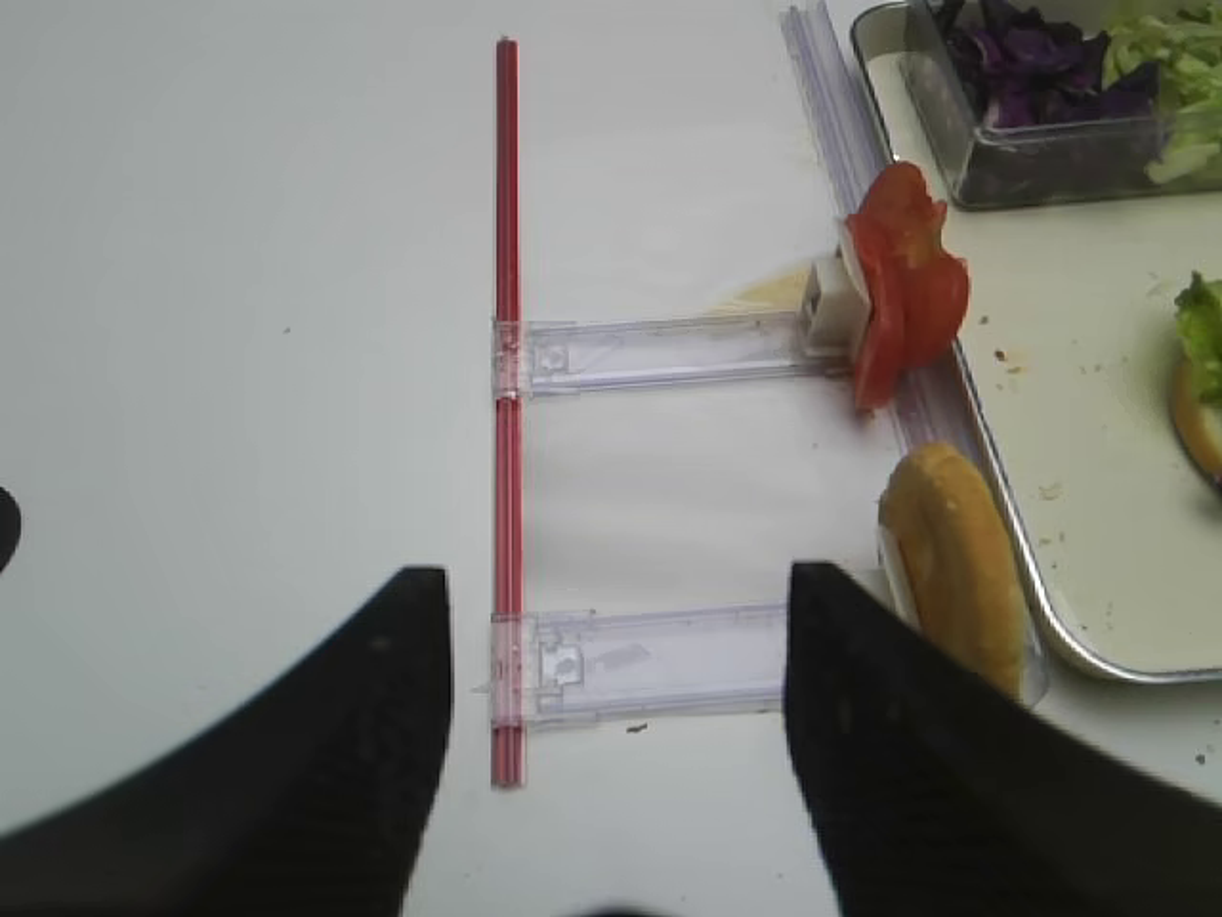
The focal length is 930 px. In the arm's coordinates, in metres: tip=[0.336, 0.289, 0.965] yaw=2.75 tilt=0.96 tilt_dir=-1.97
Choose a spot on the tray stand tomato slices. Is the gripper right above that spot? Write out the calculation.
Tray stand tomato slices: at (902, 285)
Going straight down, the gripper lands at: (606, 873)
Offset right in the image ≈ 0.115 m
Offset up in the image ≈ 0.198 m
Image right, in the arm's axes = (cos(yaw), sin(yaw)) = (cos(2.75), sin(2.75)) = (-0.924, 0.382)
Image up, in the arm's axes = (-sin(yaw), cos(yaw)) = (-0.382, -0.924)
Move = offset right * image right + offset up * image up = 0.115 * (-0.924, 0.382) + 0.198 * (-0.382, -0.924) = (-0.182, -0.139) m
Target = tip + move = (0.336, 0.289) + (-0.182, -0.139) = (0.154, 0.150) m
Distance to move = sqrt((-0.182)^2 + (-0.139)^2) = 0.229 m
Lined up (within 0.02 m)? 0.229 >= 0.02, so no
